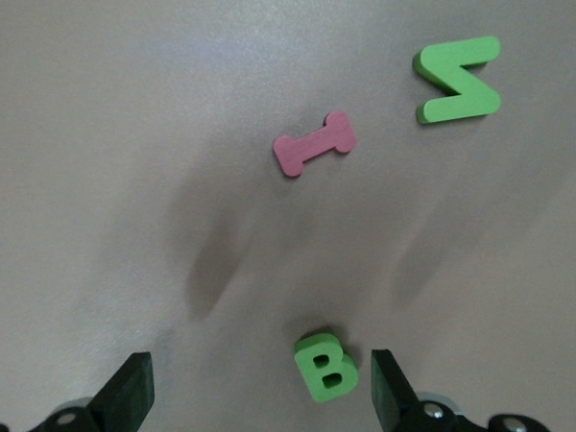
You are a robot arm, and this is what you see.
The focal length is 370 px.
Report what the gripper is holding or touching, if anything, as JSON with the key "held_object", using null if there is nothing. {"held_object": null}
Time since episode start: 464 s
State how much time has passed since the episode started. 464 s
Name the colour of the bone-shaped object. Pink
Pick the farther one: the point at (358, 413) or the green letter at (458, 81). the point at (358, 413)
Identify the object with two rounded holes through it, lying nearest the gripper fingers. A letter B
